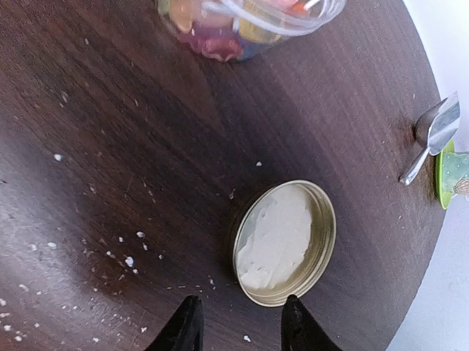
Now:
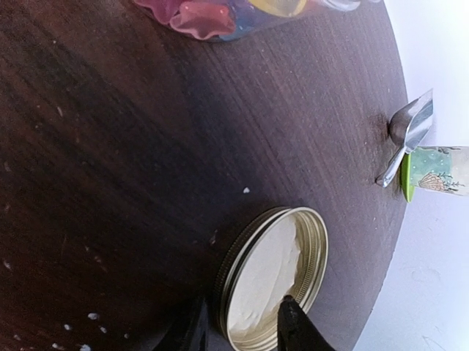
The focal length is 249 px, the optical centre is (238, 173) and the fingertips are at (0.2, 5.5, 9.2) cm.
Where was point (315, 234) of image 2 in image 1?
[321, 207]
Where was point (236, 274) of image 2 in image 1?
[244, 223]
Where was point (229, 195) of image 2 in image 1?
[244, 165]
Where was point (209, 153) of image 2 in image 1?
[230, 135]
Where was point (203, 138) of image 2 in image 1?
[226, 124]
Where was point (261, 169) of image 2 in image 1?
[271, 150]
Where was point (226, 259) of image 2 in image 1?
[240, 213]
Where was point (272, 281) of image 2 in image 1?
[283, 244]
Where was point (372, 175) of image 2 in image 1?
[394, 173]
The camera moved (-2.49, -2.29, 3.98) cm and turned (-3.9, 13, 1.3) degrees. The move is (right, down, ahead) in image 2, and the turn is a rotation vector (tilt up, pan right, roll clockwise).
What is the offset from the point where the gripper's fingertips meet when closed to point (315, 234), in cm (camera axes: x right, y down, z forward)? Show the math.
Match in image 1: (321, 207)
Lens distortion: small
Corrected for the turn = (321, 207) rotated by (3.9, -13, -1.3) degrees = (262, 187)
Shift in x = 262 - 315 = -53 px
Pixels from centre = 262 - 238 = 24 px
Depth = (focal length · move right - pixels from centre · move ahead) / shift = (249 · (-2.49) - 24 · 3.98) / (-53) = (-620.01 - 95.52) / (-53) = -715.53 / (-53) = 13.5 cm
Right of the camera ≈ 4.4 cm
Down from the camera ≈ 3.5 cm
Offset = (right, down, depth) - fingertips = (4.4, 3.5, 13.5) - (0.2, 5.5, 9.2) = (4.2, -2.0, 4.3) cm
Would the fingertips close on that exact spot? no
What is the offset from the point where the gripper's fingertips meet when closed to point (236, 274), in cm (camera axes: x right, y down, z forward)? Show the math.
Match in image 1: (244, 223)
Lens distortion: small
Corrected for the turn = (244, 223) rotated by (3.9, -13, -1.3) degrees = (188, 207)
Shift in y = 207 - 274 = -67 px
Pixels from centre = 207 - 173 = 34 px
Depth = (focal length · move down - pixels from centre · move ahead) / shift = (249 · (-2.29) - 34 · 3.98) / (-67) = (-570.21 - 135.32) / (-67) = -705.53 / (-67) = 10.5 cm
Right of the camera ≈ -0.1 cm
Down from the camera ≈ 4.5 cm
Offset = (right, down, depth) - fingertips = (-0.1, 4.5, 10.5) - (0.2, 5.5, 9.2) = (-0.3, -1.0, 1.3) cm
Would the fingertips close on that exact spot? no
